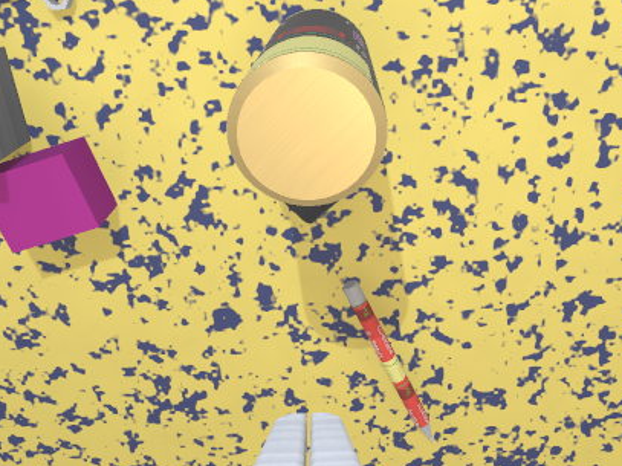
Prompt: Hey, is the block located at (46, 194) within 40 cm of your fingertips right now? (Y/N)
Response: Y

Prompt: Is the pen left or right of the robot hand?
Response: Right

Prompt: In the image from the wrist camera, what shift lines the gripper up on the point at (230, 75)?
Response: 4.7 cm left, 2.0 cm up

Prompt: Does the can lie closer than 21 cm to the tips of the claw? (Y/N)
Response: Y

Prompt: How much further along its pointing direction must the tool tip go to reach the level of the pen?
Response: 22.8 cm

